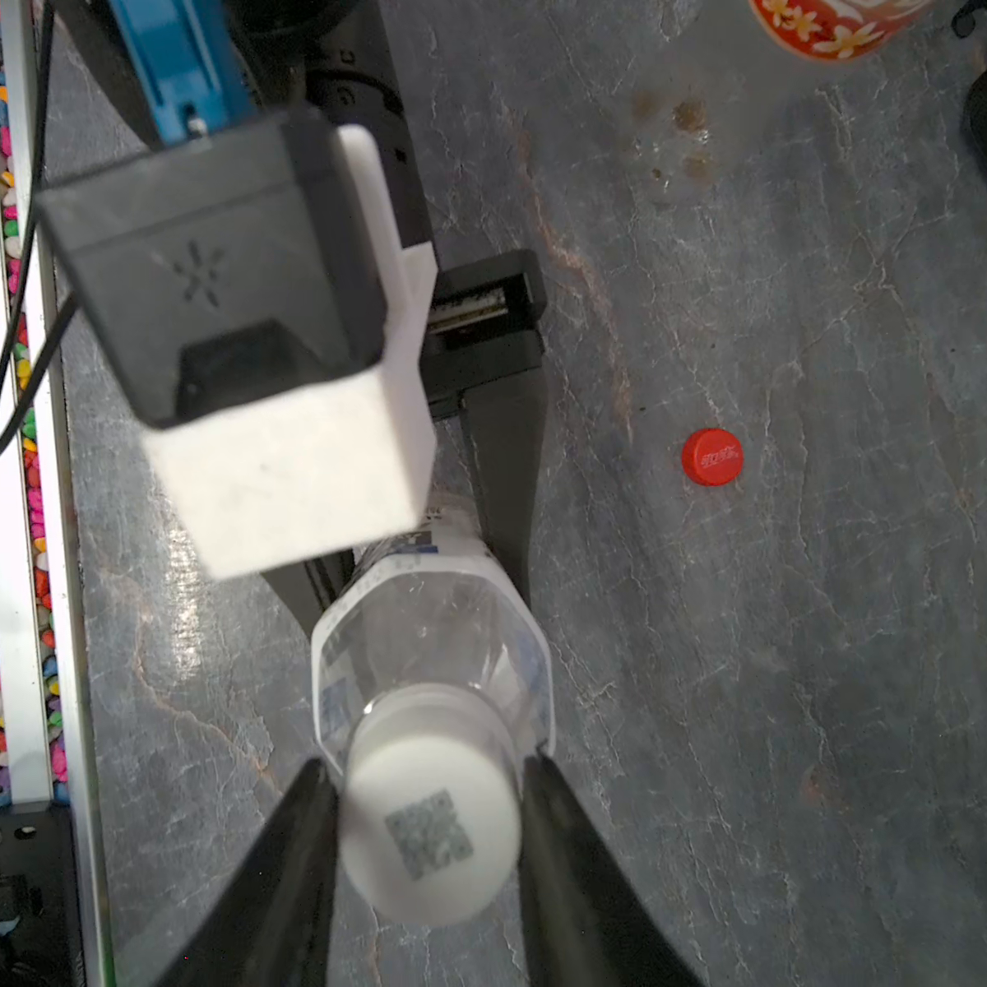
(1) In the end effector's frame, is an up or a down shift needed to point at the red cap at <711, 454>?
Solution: down
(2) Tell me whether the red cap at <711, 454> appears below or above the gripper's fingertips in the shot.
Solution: above
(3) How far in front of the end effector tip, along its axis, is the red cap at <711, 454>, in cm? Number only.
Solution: 21.0
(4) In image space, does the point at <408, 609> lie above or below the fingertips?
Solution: above
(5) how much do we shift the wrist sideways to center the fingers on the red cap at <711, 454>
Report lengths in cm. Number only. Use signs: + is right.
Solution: +15.2
